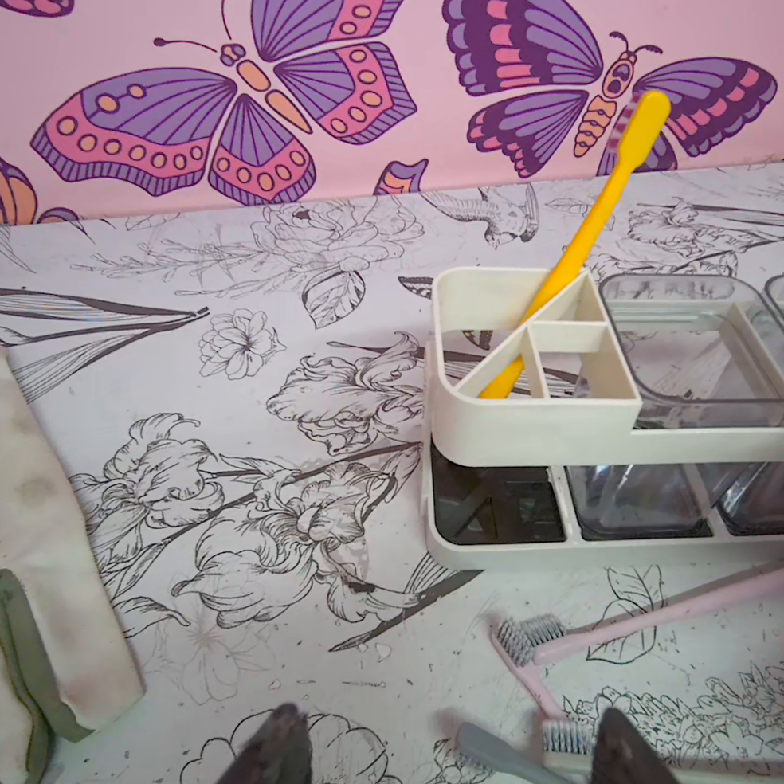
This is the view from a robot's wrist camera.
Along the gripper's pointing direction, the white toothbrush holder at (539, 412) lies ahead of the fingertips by one hundred ten millimetres.
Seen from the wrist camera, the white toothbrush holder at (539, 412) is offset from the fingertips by thirty millimetres to the right.
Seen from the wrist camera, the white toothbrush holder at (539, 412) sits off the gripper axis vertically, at eight millimetres up.
